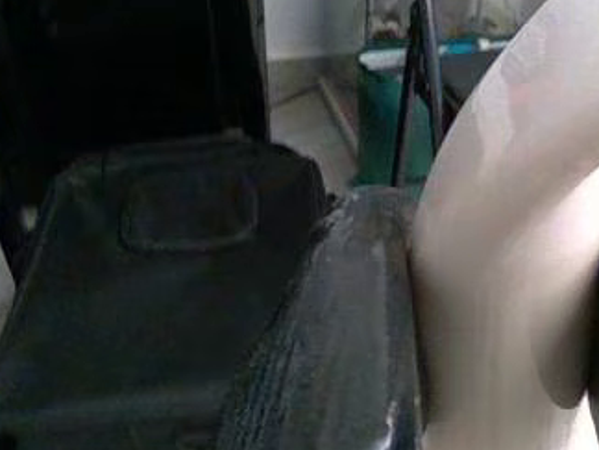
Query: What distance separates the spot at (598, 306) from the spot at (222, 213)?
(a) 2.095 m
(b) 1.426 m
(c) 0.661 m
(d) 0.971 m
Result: d
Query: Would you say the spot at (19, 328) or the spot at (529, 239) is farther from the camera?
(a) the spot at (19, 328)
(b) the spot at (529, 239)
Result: a
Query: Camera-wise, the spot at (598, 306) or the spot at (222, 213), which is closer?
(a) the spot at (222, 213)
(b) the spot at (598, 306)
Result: b
